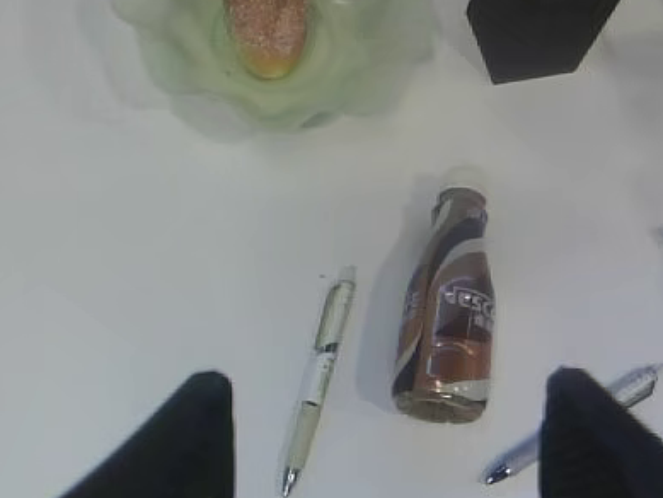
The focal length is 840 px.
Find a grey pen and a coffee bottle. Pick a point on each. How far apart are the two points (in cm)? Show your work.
Grey pen: pixel (340, 301), depth: about 54.0 cm
Coffee bottle: pixel (445, 340), depth: about 48.7 cm
Difference in the image plane: about 6.6 cm
Depth difference = 54.0 - 48.7 = 5.3 cm
Straight-line distance = sqrt(difference in the image plane^2 + depth difference^2) = sqrt(6.6^2 + 5.3^2) = 8.5 cm
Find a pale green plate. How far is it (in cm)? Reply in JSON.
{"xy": [374, 19], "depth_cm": 62.8}
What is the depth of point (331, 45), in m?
0.633
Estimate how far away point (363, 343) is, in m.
0.538
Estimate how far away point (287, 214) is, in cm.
56.9
